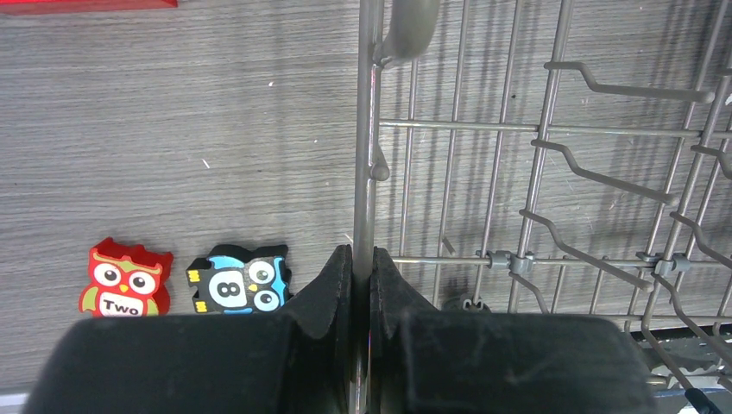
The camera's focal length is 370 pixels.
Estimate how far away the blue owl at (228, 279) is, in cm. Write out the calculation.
Physical span: about 6.9 cm
Edges: (188, 279), (287, 279)
Span in the image = 287 - 188 = 99 px
Depth = focal length * physical span / span in the image = 370 * 6.9 / 99 = 25.8 cm
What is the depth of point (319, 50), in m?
0.23
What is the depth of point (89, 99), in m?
0.23
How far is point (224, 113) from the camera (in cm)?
24.1
